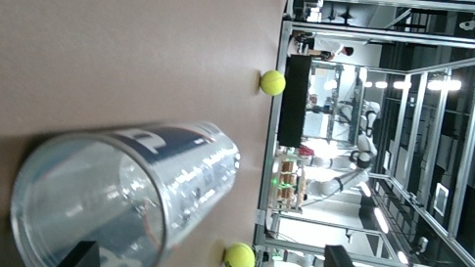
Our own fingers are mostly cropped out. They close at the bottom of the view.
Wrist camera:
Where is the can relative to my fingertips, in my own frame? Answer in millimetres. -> left 66, up 2, forward 114
